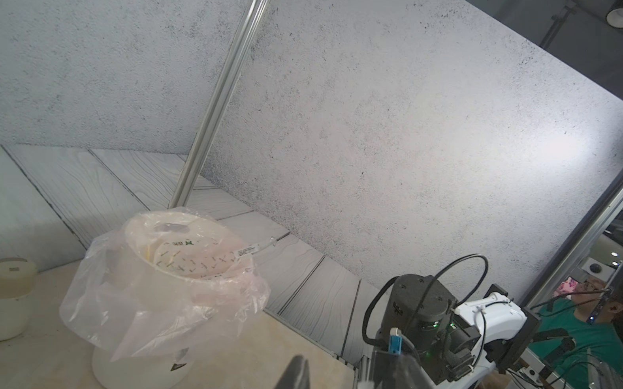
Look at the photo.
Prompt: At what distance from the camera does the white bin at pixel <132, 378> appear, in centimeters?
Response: 43.8 centimeters

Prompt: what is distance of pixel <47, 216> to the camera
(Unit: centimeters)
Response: 55.8 centimeters

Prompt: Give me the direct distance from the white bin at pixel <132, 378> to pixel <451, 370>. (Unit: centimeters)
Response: 47.7 centimeters

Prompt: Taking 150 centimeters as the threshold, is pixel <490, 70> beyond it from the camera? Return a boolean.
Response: False

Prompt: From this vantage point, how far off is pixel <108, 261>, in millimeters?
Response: 382 millimeters

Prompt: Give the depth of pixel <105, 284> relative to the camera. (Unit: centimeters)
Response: 36.4 centimeters

